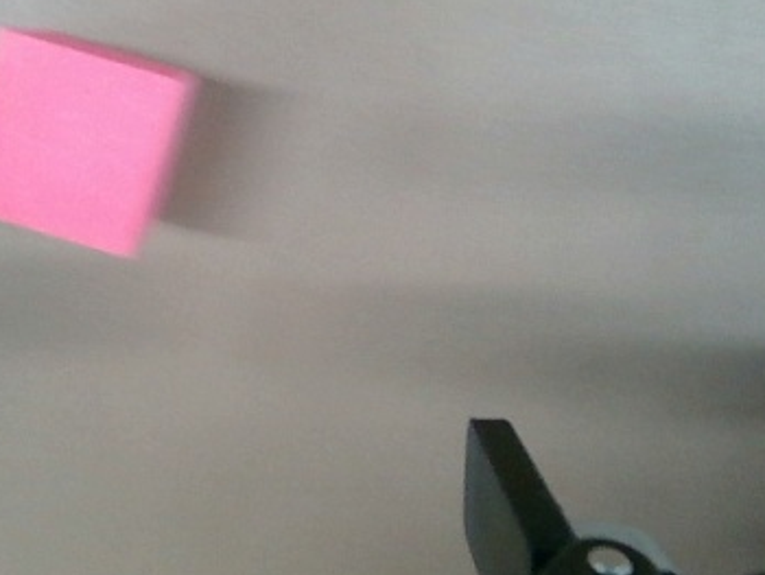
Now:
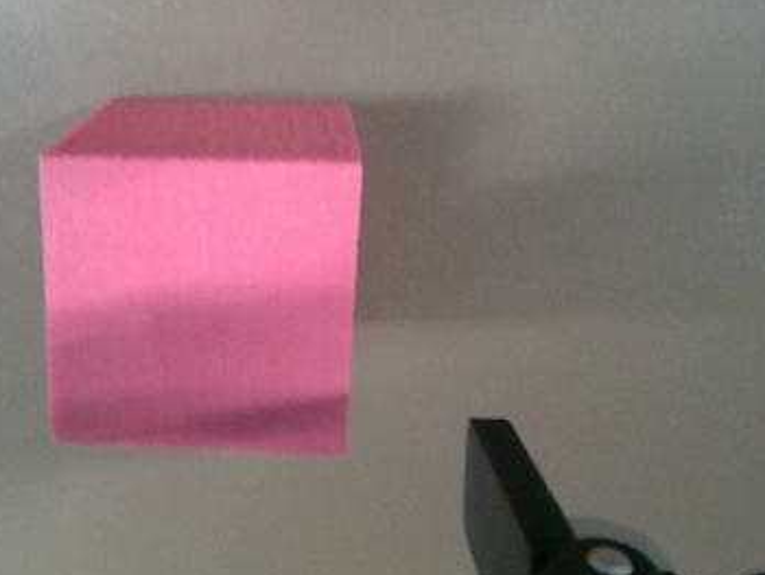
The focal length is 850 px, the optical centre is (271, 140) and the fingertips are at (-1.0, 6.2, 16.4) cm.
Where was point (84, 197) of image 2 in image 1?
[17, 59]
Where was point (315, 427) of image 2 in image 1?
[115, 231]
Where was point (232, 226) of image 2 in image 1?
[100, 100]
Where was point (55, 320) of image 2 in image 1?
out of view
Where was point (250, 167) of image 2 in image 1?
[122, 67]
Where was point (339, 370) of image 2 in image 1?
[139, 202]
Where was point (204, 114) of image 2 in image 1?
[107, 52]
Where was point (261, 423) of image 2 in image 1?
[83, 221]
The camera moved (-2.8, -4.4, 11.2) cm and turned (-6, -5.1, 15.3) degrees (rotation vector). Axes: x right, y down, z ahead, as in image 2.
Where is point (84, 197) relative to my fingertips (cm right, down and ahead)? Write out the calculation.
Match in image 1: (17, 59)
Lens distortion: small
Without the rotation = (17, 59) rotated by (6, 5.1, -15.3) degrees = (70, 32)
Parallax in y = 32 - 197 = -165 px
Pixels from centre = 32 - 140 = -108 px
Depth = (focal length * move down - pixels from centre * move ahead) / parallax = (850 * (-4.4) - (-108) * 11.2) / (-165) = (-3740 - (-1209.6)) / (-165) = -2530.4 / (-165) = 15.3 cm
Right of the camera = (x - centre x) * depth / focal length = (84 - 271) * 15.3 / 850 = -3.4 cm
Down from the camera = (y - centre y) * depth / focal length = (197 - 140) * 15.3 / 850 = 1.0 cm
From the fingertips = (right, down, depth) - fingertips = (-3.4, 1.0, 15.3) - (-1.0, 6.2, 16.4) = (-2.4, -5.2, -1.1) cm
Between the fingers? no
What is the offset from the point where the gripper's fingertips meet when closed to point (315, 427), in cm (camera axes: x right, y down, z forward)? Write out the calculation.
Match in image 1: (115, 231)
Lens distortion: small
Without the rotation = (115, 231) rotated by (6, 5.1, -15.3) degrees = (209, 169)
Parallax in y = 169 - 427 = -258 px
Pixels from centre = 169 - 140 = 29 px
Depth = (focal length * move down - pixels from centre * move ahead) / parallax = (850 * (-4.4) - 29 * 11.2) / (-258) = (-3740 - 324.8) / (-258) = -4064.8 / (-258) = 15.8 cm
Right of the camera = (x - centre x) * depth / focal length = (315 - 271) * 15.8 / 850 = 0.8 cm
Down from the camera = (y - centre y) * depth / focal length = (427 - 140) * 15.8 / 850 = 5.3 cm
From the fingertips = (right, down, depth) - fingertips = (0.8, 5.3, 15.8) - (-1.0, 6.2, 16.4) = (1.8, -0.9, -0.6) cm
Between the fingers? yes
